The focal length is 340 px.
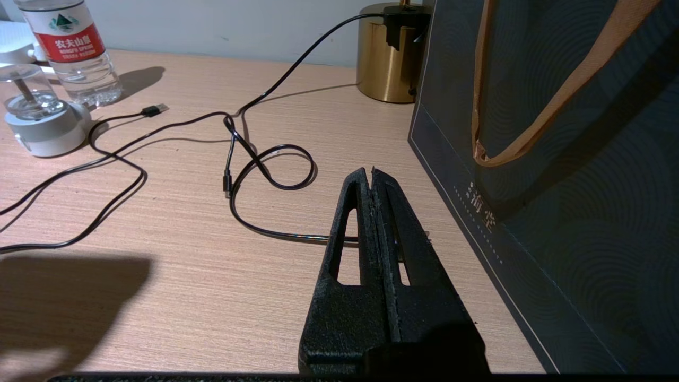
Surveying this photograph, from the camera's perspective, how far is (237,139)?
41.2cm

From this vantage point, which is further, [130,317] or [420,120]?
[420,120]

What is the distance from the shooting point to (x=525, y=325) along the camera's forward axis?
0.814 feet

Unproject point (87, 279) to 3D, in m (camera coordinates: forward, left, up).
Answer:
(0.274, 0.200, -0.069)

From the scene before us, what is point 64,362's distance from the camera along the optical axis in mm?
228

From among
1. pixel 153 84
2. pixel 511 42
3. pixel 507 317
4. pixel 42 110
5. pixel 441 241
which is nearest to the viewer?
pixel 511 42

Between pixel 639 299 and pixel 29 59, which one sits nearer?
pixel 639 299

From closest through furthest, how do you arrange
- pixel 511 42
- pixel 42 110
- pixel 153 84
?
pixel 511 42, pixel 42 110, pixel 153 84

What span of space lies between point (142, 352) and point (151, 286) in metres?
0.052

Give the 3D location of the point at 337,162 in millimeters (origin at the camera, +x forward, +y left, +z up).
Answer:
(395, 2, 36)

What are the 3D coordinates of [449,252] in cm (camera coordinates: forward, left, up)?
(30.8, -9.9, -5.2)

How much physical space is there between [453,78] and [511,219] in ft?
0.432

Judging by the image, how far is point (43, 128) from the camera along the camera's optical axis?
36.7cm

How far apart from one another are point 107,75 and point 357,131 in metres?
0.345

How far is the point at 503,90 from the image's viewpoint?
0.758 feet

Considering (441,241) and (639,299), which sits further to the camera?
(441,241)

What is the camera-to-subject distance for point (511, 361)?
9.38 inches

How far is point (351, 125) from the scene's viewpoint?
1.493 ft

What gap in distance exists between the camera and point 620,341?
0.577 ft

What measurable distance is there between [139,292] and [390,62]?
0.393 m

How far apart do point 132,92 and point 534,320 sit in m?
0.570

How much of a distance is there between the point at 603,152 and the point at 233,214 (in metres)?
0.286

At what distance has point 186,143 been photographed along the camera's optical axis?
41.5 cm
